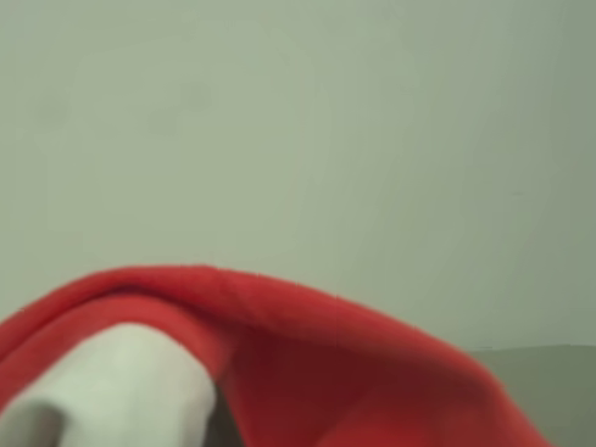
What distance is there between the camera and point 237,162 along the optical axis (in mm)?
719

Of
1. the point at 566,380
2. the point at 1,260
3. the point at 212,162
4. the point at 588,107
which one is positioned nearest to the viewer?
the point at 1,260

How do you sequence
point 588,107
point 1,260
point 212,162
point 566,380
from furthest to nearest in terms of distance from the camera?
point 588,107 > point 566,380 > point 212,162 > point 1,260

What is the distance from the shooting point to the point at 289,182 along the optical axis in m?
0.758

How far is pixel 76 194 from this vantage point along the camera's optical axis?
62.5 cm

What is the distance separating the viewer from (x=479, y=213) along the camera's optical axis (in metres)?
0.929

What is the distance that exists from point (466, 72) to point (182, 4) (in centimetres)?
39.8

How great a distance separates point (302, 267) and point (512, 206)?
359 mm

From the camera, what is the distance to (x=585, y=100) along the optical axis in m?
0.997

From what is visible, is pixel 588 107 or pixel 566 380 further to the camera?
pixel 588 107

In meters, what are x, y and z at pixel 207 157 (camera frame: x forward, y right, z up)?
(0.698, -0.103, 0.075)

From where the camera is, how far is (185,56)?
2.201ft

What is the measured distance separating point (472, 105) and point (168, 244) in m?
0.459

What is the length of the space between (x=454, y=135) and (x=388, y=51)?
0.155m

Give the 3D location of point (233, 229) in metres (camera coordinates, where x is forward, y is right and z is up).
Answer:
(0.728, -0.077, -0.007)

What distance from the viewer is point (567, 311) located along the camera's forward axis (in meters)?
1.082

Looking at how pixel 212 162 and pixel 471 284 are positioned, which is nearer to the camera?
pixel 212 162

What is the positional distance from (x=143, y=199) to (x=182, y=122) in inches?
3.72

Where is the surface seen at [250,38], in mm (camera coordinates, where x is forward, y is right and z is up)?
(707, -55, 203)

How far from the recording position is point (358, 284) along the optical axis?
0.835 meters

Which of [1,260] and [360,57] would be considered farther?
[360,57]

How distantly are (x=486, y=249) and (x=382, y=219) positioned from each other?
20.5 centimetres

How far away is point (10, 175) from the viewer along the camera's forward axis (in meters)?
0.587
